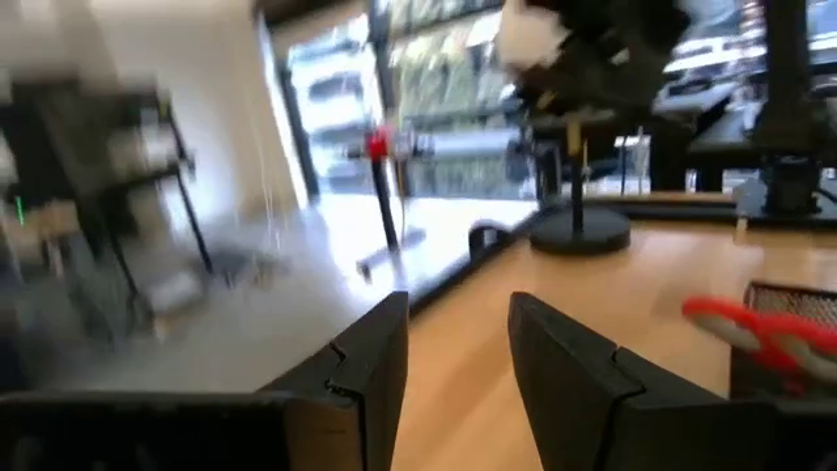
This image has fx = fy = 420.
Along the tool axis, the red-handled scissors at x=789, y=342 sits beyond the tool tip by 7.1 cm.
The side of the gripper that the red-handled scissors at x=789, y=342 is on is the right.
